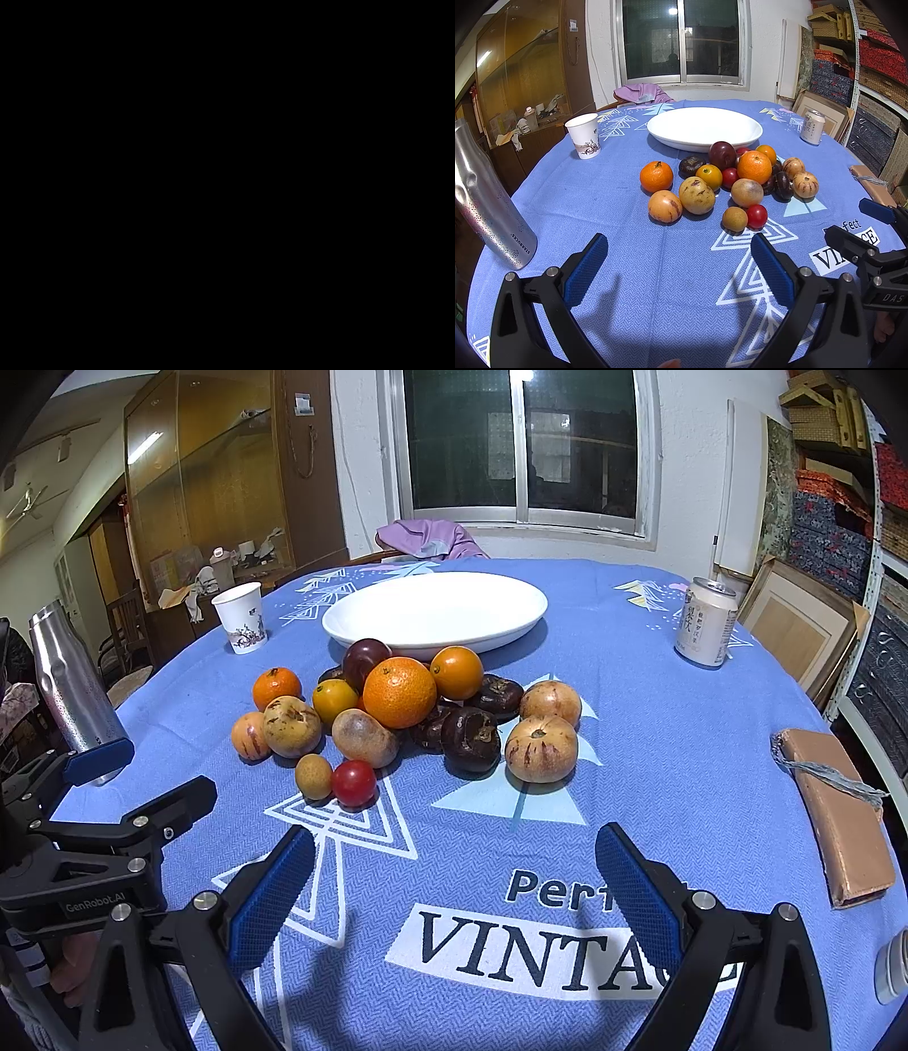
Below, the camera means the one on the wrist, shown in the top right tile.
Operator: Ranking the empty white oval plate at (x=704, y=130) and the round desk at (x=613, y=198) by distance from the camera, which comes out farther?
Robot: The empty white oval plate is the more distant one.
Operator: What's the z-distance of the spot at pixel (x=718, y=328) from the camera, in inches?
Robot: It's about 4.1 in away.
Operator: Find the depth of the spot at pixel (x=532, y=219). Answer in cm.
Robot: About 19.9 cm.
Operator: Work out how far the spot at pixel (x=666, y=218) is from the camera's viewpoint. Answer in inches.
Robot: 7.5 in from the camera.
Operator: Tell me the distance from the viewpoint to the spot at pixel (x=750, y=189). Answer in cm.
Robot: The camera is 18.7 cm from the spot at pixel (x=750, y=189).
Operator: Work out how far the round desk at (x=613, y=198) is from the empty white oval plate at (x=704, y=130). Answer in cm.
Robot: My estimate is 26.5 cm.
